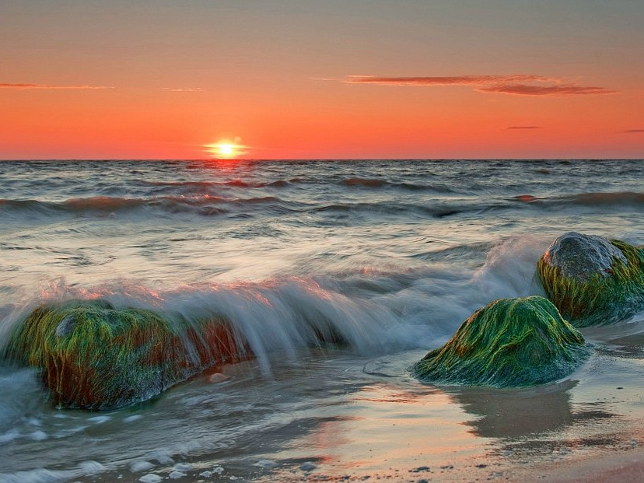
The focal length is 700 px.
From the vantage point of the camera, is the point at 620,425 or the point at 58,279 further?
the point at 58,279

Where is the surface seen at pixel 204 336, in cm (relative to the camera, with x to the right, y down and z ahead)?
(-82, 67, 503)

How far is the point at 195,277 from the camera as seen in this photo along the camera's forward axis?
8136 millimetres

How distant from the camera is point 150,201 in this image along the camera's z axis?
18064 mm

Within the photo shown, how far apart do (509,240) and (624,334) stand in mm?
3482

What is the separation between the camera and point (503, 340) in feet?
13.7

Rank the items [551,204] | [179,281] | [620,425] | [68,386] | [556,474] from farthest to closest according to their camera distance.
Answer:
[551,204]
[179,281]
[68,386]
[620,425]
[556,474]

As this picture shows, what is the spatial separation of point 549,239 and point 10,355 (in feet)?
19.9

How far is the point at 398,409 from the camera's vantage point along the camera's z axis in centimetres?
359

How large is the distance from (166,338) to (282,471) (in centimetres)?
196

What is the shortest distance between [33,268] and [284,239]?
4600 millimetres

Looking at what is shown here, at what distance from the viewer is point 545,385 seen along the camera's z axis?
12.6ft

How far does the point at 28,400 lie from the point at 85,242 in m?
8.23

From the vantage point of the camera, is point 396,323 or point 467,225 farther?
point 467,225

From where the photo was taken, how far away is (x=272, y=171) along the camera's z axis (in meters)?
43.9

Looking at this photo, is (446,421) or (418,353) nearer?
(446,421)

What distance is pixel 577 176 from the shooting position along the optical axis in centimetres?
3630

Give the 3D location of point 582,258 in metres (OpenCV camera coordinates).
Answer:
(2.32, 0.15, 6.13)

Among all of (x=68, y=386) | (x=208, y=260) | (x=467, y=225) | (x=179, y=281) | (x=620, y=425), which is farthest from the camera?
(x=467, y=225)

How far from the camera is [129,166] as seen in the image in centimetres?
5280

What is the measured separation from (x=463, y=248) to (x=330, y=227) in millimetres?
4842

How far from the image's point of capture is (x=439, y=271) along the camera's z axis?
7795mm

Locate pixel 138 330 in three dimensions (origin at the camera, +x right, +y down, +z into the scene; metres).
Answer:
(-1.13, 0.56, 4.46)
